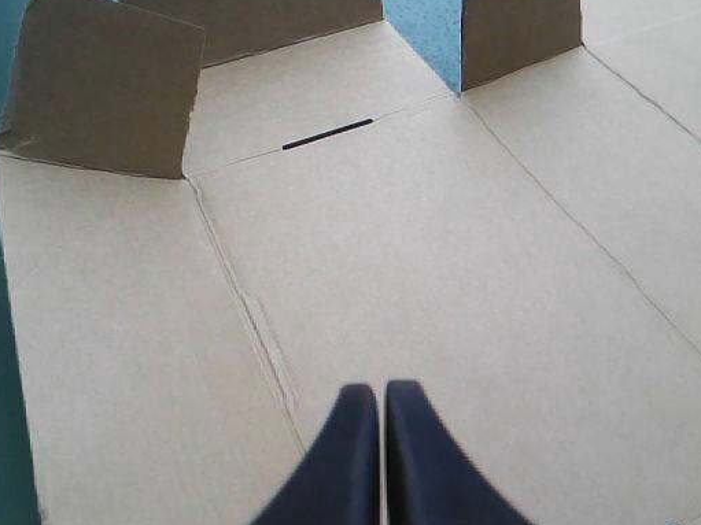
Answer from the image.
Need depth of the surface at (225,103) from the camera.
Options: 0.45 m | 0.72 m
0.45 m
distance camera the surface at (398,59)
Options: 1.81 m | 0.47 m | 0.92 m | 3.55 m
0.47 m
So how far away from us is the surface at (668,3) in this picture?
Options: 0.50 m | 0.81 m
0.50 m
What's the distance to the surface at (546,76) from the camera position?
Options: 0.90 m | 0.45 m | 0.22 m | 1.82 m
0.45 m
Does the surface at (88,59) or the surface at (604,77) sit farther from the camera?
Options: the surface at (88,59) | the surface at (604,77)
the surface at (604,77)
